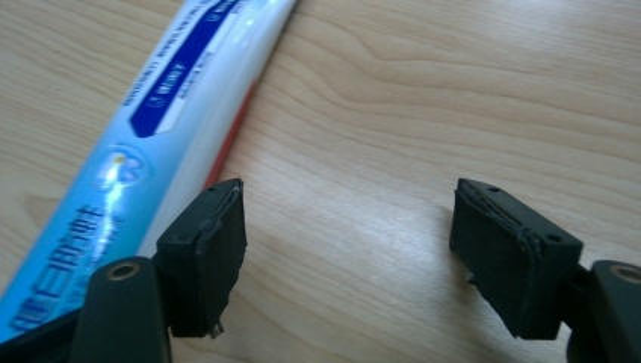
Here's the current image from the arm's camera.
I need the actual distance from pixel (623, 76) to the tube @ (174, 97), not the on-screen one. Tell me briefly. As the crow flies, pixel (623, 76) to the tube @ (174, 97) is 16 cm.
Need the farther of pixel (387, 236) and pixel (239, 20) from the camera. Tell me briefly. Looking at pixel (387, 236) and pixel (239, 20), the one further back is pixel (239, 20).
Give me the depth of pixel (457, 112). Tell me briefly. In this image, the depth of pixel (457, 112) is roughly 13 cm.
